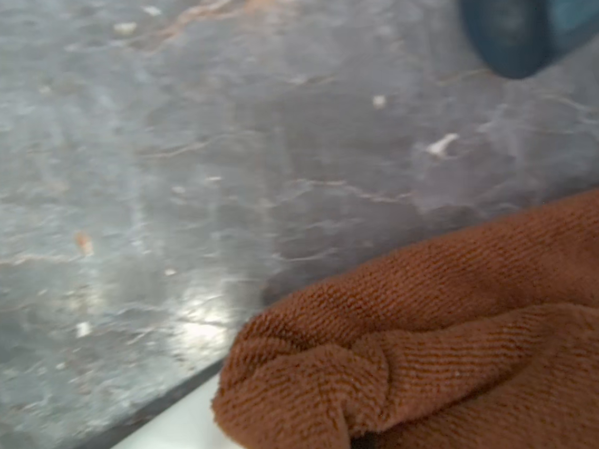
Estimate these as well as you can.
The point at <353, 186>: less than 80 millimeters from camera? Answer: nope
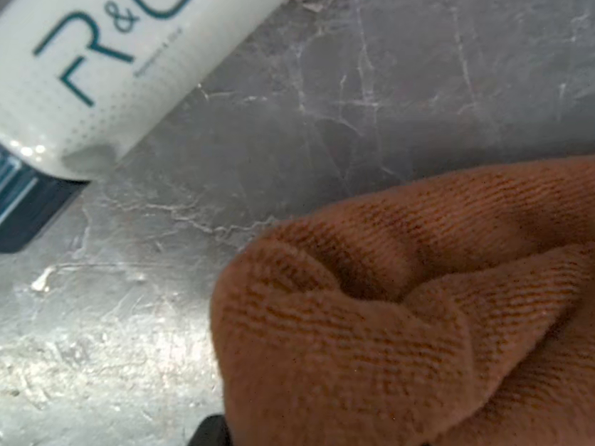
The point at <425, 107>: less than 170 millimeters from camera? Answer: yep
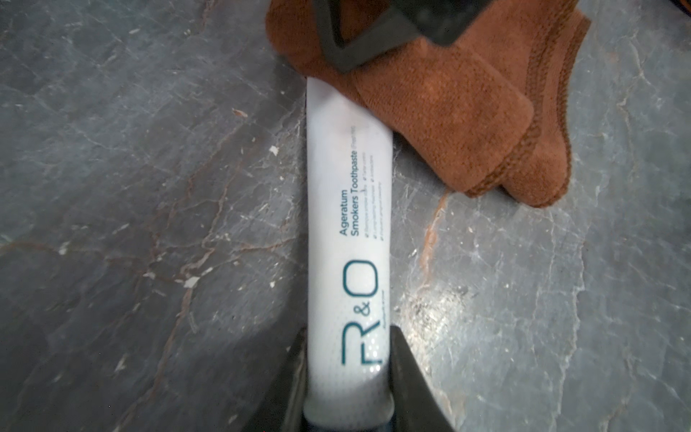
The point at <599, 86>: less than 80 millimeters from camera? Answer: nope
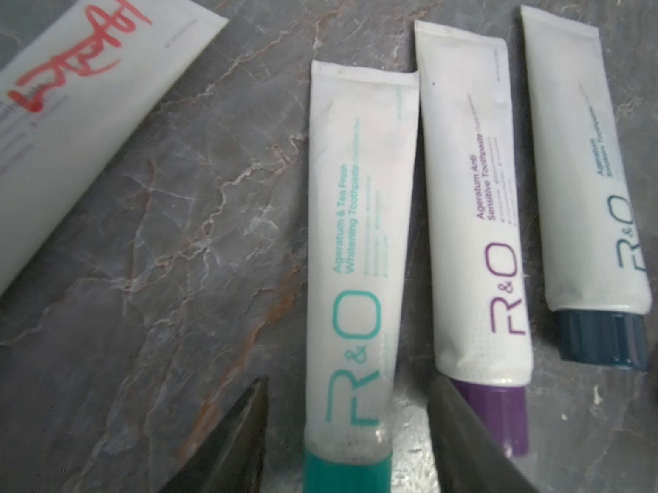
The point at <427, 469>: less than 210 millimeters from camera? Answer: yep
